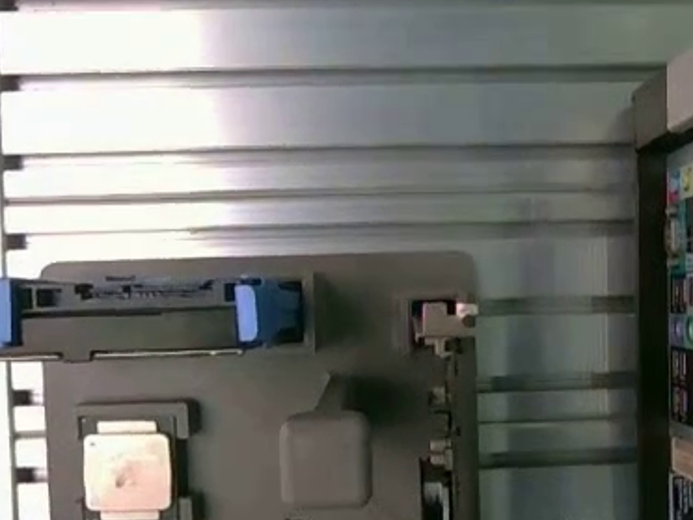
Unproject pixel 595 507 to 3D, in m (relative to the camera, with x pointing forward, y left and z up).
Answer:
(0.368, -0.131, -0.130)

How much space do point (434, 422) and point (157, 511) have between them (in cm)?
14.4

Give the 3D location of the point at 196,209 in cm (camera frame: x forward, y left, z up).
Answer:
(38.4, 7.6, 2.5)

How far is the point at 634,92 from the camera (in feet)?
1.193

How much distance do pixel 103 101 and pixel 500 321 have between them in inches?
9.11

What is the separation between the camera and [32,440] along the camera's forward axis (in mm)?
379

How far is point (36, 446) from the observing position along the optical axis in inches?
14.93

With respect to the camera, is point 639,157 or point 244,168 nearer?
point 639,157

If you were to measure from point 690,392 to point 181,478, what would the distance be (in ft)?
0.819

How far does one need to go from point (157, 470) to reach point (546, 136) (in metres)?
0.257

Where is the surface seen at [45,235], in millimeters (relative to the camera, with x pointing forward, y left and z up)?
(387, 153, 12)

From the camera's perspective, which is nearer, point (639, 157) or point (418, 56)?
point (639, 157)

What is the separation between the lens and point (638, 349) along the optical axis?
1.165 ft

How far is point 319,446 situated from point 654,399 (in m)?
0.204

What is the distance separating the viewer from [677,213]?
34.3 cm

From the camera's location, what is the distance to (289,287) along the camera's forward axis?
1.080 ft

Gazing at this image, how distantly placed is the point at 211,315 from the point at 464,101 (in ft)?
0.697

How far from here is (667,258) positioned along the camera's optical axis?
1.158 ft

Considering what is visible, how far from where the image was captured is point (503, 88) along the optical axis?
38.1 centimetres

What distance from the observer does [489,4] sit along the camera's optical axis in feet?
1.259
